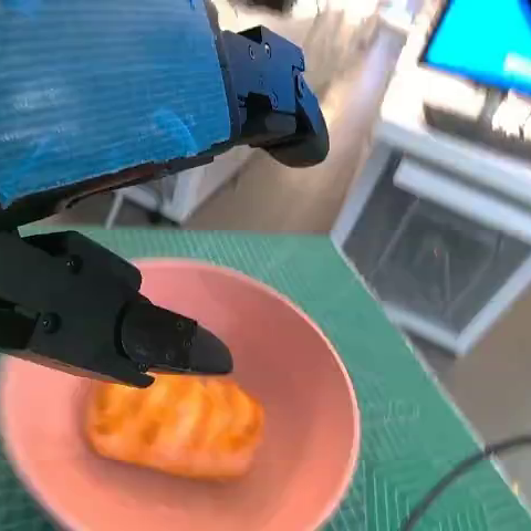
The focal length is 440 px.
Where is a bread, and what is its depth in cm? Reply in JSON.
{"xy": [191, 426], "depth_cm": 25.6}
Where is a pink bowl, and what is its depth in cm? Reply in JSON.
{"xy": [290, 367], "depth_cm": 31.7}
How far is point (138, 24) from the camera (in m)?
0.063
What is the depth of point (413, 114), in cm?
95.5
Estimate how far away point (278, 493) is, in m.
0.260
